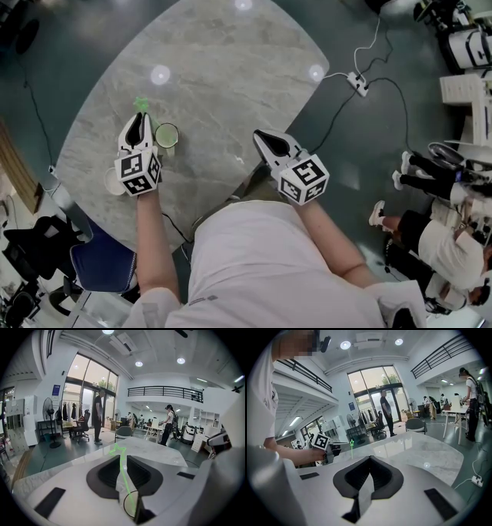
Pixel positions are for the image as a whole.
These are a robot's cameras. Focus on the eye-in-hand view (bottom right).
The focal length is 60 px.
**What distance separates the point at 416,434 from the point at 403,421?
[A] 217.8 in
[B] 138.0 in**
B

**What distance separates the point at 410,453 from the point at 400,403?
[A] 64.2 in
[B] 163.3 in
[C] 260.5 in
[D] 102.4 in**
B

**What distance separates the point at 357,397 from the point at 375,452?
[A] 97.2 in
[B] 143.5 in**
B

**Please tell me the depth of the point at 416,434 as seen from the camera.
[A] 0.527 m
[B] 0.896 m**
A

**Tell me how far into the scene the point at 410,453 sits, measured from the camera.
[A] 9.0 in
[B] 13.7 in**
B

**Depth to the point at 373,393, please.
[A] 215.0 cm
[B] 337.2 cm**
B

